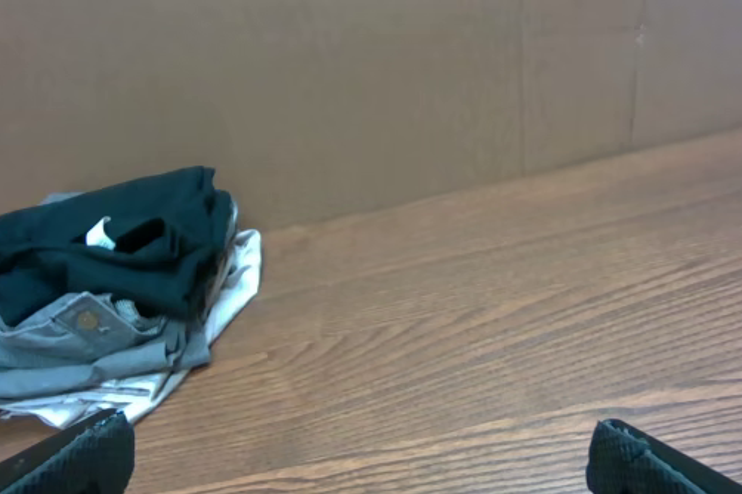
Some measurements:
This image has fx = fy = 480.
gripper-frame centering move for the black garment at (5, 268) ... 11.3 in to the left and 3.8 in down
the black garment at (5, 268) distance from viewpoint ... 15.0 in
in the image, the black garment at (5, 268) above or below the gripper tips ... above
